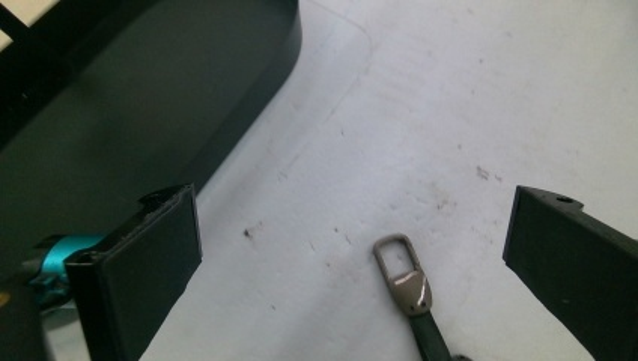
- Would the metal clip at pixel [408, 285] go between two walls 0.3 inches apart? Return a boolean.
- false
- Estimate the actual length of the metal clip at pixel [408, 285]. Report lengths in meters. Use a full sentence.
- Measured end to end, the metal clip at pixel [408, 285] is approximately 0.043 meters.
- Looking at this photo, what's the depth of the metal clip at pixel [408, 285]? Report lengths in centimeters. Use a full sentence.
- The camera is separated from the metal clip at pixel [408, 285] by 17.0 centimeters.
